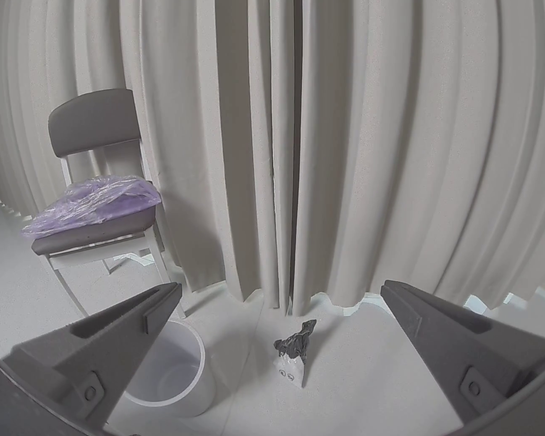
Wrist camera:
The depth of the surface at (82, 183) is 23.4 inches.
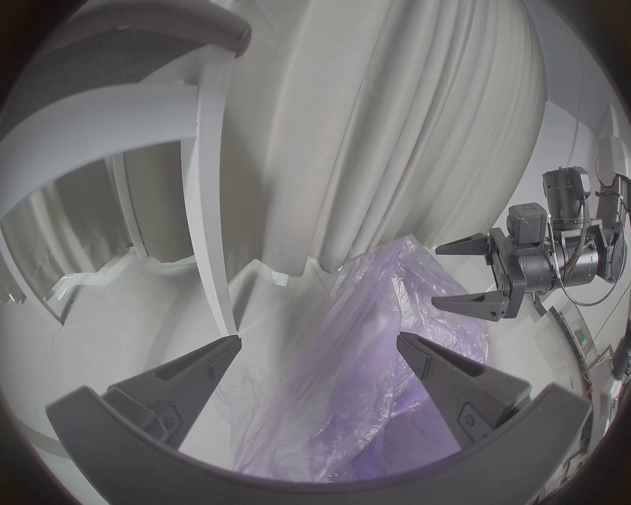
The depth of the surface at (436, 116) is 10.6 inches.
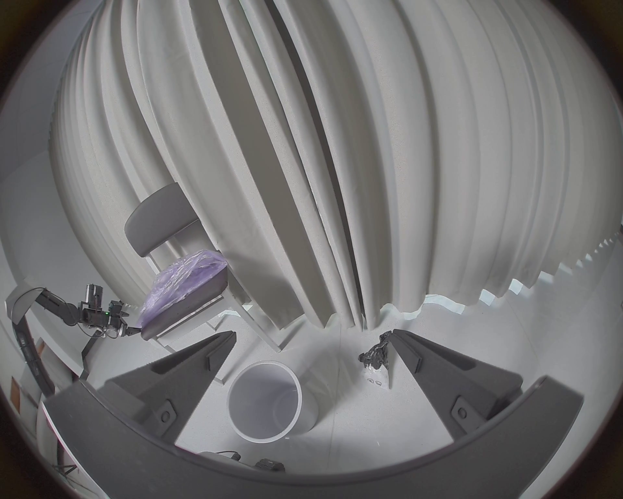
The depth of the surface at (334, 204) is 15.0 inches.
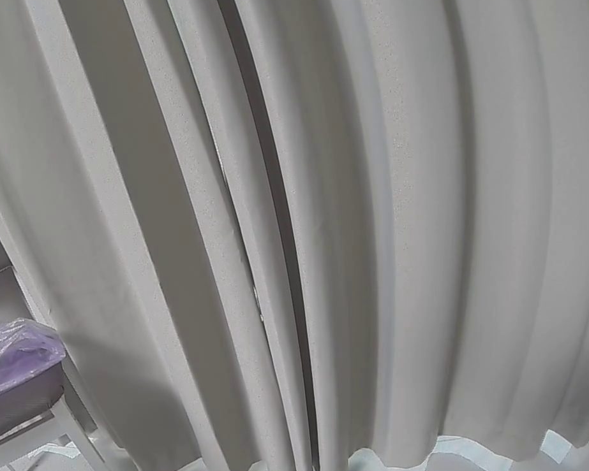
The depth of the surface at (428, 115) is 16.9 inches.
